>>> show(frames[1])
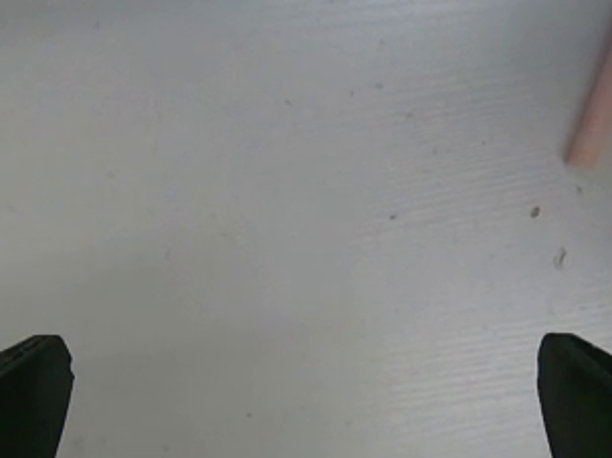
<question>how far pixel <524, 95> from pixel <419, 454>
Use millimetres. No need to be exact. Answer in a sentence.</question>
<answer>It comes to 189 millimeters.</answer>
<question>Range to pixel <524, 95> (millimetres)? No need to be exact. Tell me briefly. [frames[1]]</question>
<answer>Roughly 377 millimeters from the viewpoint.</answer>
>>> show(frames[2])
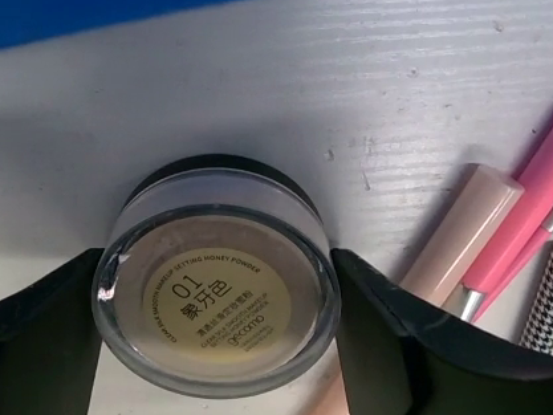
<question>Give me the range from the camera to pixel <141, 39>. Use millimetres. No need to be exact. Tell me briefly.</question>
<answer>Maybe 120 millimeters.</answer>
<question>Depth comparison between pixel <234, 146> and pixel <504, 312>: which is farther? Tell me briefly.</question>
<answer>Pixel <504, 312>, I'd say.</answer>
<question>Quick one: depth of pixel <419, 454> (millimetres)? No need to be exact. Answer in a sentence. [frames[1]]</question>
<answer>The depth is 406 millimeters.</answer>
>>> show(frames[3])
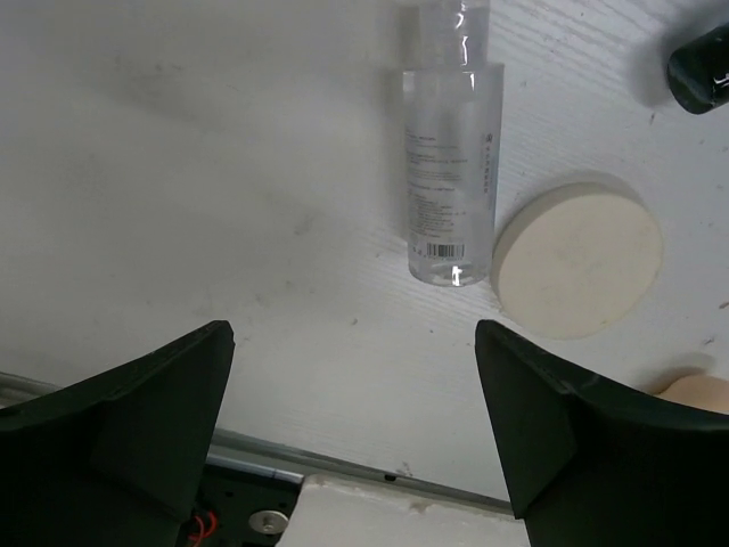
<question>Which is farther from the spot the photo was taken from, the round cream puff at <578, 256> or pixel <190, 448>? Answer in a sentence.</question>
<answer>The round cream puff at <578, 256> is deeper.</answer>
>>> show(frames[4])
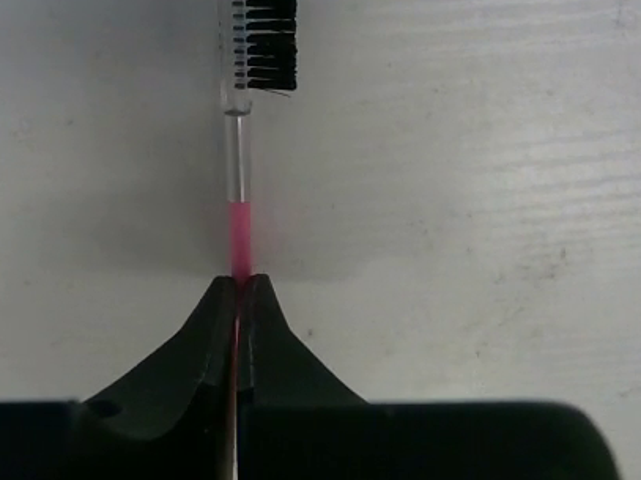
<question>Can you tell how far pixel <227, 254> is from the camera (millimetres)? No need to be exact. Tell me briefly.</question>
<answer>Roughly 154 millimeters from the viewpoint.</answer>
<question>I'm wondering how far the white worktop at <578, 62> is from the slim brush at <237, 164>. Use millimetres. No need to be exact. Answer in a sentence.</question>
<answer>That's roughly 76 millimeters.</answer>
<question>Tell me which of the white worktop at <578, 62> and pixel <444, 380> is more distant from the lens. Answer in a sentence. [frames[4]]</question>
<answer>It would be pixel <444, 380>.</answer>
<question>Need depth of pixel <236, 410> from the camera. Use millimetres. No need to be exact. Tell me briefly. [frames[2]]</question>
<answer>Depth: 184 millimeters.</answer>
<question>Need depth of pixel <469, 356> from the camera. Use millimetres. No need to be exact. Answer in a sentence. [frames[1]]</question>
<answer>I'd estimate 398 millimeters.</answer>
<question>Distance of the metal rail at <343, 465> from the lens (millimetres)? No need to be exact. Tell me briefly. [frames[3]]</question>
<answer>Close to 324 millimeters.</answer>
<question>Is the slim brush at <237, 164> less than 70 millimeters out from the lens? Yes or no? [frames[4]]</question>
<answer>No</answer>
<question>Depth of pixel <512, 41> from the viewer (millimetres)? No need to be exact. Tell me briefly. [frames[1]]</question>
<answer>Somewhere near 373 millimeters.</answer>
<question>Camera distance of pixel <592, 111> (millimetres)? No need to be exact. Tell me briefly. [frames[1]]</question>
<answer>About 379 millimeters.</answer>
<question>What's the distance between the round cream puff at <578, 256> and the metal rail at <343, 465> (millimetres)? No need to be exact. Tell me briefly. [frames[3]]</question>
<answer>~215 millimeters</answer>
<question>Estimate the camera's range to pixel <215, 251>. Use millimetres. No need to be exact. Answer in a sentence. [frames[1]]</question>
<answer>The camera is 383 millimeters from pixel <215, 251>.</answer>
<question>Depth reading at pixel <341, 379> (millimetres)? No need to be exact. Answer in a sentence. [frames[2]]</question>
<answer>It's about 87 millimeters away.</answer>
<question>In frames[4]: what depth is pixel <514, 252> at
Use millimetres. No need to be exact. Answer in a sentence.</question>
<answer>I'd say 154 millimeters.</answer>
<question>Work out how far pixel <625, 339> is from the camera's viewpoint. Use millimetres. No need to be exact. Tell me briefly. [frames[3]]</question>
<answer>Roughly 273 millimeters.</answer>
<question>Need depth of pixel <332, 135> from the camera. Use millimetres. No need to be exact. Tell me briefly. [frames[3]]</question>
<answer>About 210 millimeters.</answer>
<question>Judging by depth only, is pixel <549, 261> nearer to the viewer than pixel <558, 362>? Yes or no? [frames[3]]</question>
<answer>No</answer>
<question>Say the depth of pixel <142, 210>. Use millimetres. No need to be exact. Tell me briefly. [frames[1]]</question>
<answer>Close to 379 millimeters.</answer>
